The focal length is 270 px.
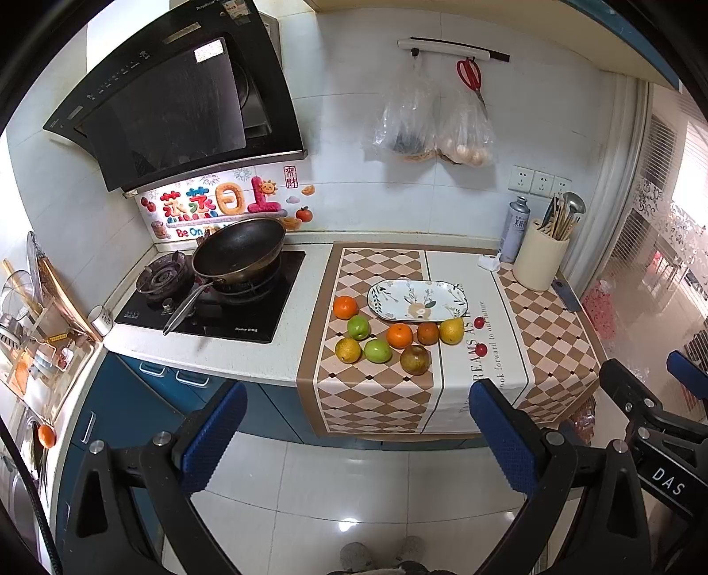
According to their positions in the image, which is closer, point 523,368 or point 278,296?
point 523,368

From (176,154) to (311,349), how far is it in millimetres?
668

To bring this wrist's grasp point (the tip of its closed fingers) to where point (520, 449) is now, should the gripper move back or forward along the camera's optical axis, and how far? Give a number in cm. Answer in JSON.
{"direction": "back", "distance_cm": 6.4}

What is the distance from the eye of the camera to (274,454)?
1135 millimetres

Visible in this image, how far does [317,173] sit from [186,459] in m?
0.883

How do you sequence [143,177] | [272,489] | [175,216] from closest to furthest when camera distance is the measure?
1. [143,177]
2. [175,216]
3. [272,489]

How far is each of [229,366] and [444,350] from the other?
537 mm

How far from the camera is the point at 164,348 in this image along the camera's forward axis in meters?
0.653

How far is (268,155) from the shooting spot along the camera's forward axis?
67.7cm

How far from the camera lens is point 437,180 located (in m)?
0.790

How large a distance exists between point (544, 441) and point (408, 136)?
2.362ft

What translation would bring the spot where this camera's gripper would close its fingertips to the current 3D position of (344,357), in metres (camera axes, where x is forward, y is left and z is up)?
(0.472, 0.026, -0.091)

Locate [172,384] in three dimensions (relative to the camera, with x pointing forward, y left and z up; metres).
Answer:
(0.776, 0.657, -0.299)

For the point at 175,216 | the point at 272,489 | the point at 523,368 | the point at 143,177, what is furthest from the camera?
the point at 272,489

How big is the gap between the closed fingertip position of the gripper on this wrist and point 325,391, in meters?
0.503

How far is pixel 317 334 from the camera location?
2.255 ft

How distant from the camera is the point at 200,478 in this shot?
0.215 feet

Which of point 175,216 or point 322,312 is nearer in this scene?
point 322,312

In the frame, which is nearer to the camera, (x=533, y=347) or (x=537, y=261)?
(x=533, y=347)

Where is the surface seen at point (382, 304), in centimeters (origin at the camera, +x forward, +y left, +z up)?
(74.0, -7.2, -0.9)

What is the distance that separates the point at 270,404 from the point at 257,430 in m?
0.445

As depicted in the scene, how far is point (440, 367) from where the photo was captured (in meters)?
0.599

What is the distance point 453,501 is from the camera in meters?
0.930

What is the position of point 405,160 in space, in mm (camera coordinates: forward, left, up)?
(724, -147, 420)

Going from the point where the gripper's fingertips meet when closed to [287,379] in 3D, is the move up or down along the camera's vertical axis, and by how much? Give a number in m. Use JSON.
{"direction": "down", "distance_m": 0.146}

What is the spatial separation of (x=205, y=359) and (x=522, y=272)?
0.987 metres

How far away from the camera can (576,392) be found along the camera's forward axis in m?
0.578
